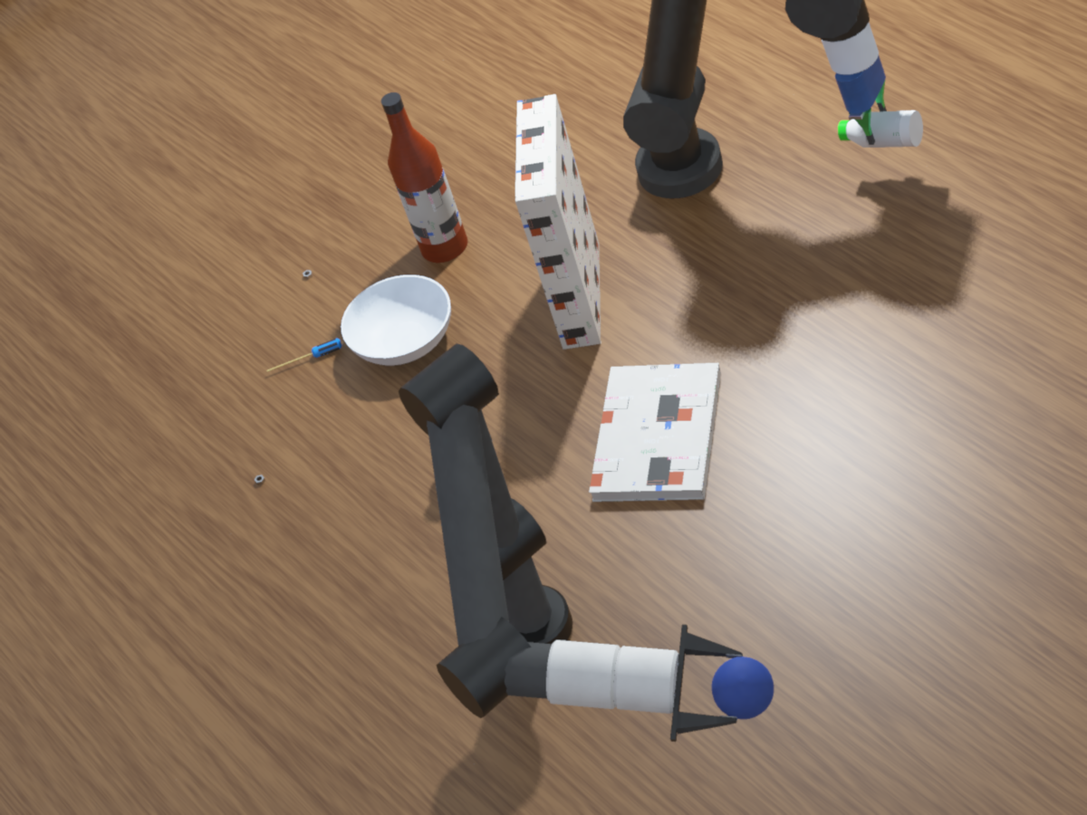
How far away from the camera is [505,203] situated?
330.4 cm

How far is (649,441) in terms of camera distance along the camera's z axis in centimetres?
288.3

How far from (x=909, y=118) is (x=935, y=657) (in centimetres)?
85.4

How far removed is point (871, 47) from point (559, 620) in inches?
36.78

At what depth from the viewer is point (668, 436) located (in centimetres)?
288.2

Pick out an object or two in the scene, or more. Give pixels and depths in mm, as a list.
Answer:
- box [558, 221]: 2874 mm
- ball [743, 687]: 2214 mm

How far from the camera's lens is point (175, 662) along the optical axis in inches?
111.95

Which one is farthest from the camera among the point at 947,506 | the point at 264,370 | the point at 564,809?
the point at 264,370

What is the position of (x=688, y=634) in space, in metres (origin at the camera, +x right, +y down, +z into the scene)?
(0.157, 0.244, 2.265)

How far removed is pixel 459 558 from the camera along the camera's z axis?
230.1cm

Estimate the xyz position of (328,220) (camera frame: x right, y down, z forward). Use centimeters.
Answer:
(-34.5, -30.0, 337.3)

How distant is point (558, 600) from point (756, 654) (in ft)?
0.88

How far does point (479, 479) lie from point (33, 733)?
0.86 meters

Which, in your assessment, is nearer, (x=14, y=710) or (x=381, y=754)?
(x=381, y=754)

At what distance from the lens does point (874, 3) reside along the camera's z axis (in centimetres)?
342.1

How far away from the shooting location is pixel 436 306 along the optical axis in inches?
124.23

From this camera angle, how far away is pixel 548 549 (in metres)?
2.83

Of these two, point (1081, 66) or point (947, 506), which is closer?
point (947, 506)
